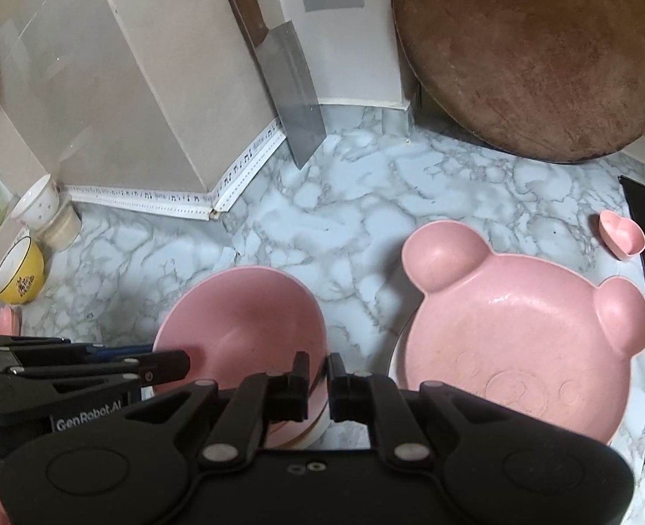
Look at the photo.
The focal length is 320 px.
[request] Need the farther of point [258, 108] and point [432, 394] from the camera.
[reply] Point [258, 108]
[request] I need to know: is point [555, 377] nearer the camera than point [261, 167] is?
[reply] Yes
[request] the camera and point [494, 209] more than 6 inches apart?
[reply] Yes
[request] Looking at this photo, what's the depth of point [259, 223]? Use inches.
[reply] 15.3 inches
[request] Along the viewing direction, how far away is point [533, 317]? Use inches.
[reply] 8.8 inches
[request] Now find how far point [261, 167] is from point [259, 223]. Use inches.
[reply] 2.7 inches
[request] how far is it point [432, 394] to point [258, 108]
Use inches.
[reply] 14.8 inches
